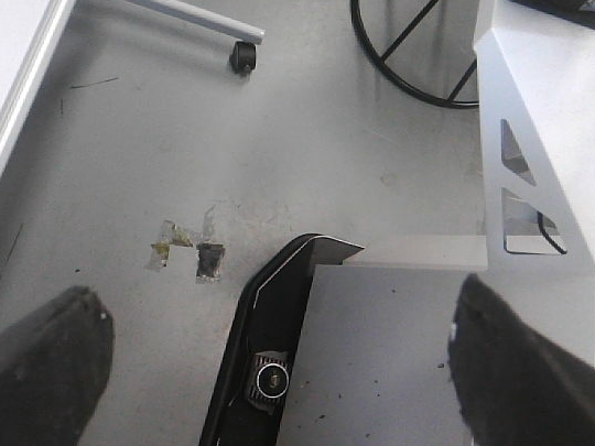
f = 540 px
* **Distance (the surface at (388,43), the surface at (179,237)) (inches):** 24.9
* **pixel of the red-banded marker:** Not in frame.
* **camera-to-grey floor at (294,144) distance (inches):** 43.2
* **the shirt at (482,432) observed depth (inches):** Can't see any shirt.
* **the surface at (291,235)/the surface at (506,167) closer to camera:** surface at (506,167)
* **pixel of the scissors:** Not in view.
